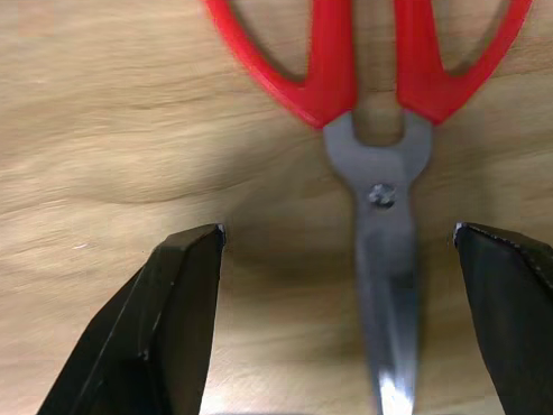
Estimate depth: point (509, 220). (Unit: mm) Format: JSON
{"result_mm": 104}
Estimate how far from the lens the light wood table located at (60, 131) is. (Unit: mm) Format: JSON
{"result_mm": 111}
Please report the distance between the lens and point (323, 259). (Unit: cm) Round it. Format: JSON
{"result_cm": 11}
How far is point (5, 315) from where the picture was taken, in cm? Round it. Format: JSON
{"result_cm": 11}
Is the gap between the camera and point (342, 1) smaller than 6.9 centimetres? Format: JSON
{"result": false}
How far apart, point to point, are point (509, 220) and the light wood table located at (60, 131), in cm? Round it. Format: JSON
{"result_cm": 11}
